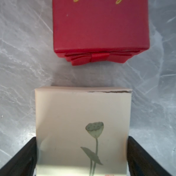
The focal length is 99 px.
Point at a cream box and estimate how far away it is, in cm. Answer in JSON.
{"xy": [81, 109], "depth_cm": 8.6}
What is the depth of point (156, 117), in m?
0.129
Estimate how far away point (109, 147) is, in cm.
9.0
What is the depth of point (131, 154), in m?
0.085
